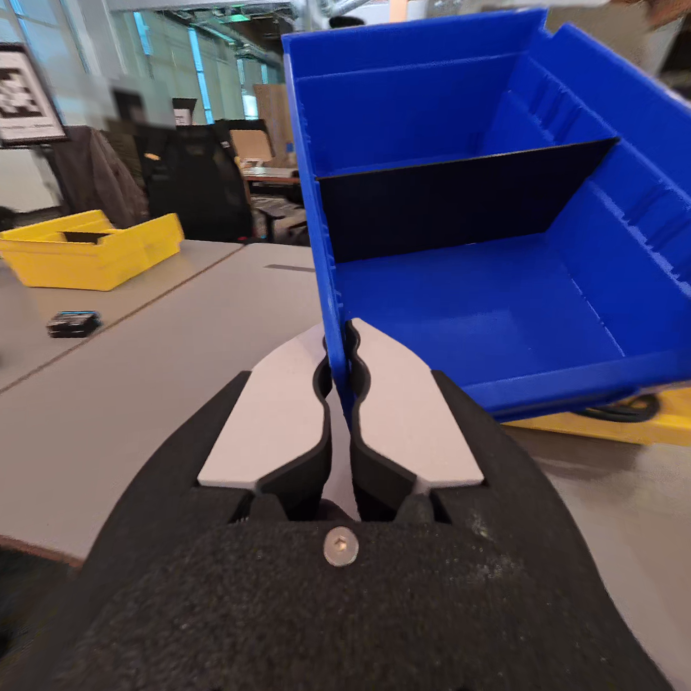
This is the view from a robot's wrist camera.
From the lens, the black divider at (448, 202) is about 206 mm away.
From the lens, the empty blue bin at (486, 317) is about 216 mm away.
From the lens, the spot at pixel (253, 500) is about 60 mm away.
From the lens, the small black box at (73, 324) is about 454 mm away.
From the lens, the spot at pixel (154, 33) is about 4955 mm away.
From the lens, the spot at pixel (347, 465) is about 278 mm away.
